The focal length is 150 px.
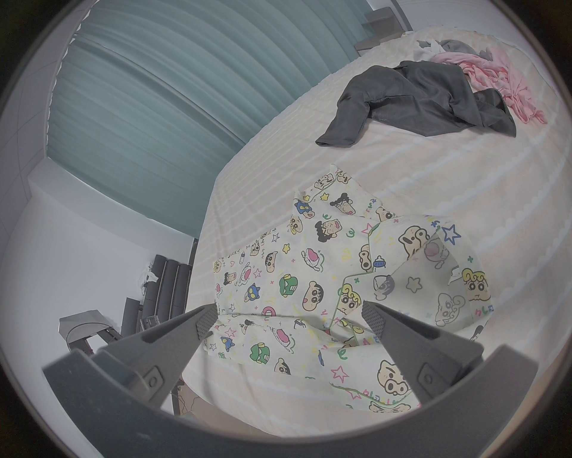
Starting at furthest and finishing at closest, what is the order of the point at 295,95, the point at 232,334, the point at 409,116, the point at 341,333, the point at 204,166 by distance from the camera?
the point at 204,166 → the point at 295,95 → the point at 232,334 → the point at 409,116 → the point at 341,333

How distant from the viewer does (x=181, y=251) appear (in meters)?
1.95

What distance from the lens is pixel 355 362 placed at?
0.14 meters

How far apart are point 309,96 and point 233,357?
46.40 inches

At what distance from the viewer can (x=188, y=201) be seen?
68.03 inches

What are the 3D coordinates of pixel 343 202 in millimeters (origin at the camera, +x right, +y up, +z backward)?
(119, 55, -302)

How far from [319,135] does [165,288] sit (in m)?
2.15

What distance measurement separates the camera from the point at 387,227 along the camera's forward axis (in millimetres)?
202

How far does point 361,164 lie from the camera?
307mm

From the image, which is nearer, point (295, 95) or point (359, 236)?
point (359, 236)

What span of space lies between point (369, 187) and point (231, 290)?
0.45 m

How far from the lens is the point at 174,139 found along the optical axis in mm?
1122

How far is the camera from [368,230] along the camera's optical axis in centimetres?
23.0

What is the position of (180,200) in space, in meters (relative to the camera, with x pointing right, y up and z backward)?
(-1.318, 0.352, -1.683)

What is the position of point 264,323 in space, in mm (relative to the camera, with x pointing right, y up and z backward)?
(-42, -193, -286)

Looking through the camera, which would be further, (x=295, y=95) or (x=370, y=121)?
(x=295, y=95)

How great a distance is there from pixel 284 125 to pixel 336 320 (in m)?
0.89

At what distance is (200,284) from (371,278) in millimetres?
675

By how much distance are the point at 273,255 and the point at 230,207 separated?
0.44m

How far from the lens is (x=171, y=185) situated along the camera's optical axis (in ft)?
4.89

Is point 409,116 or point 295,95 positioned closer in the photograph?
point 409,116

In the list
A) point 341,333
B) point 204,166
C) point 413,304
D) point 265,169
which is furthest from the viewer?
point 204,166

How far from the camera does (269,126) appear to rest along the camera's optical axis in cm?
90.9
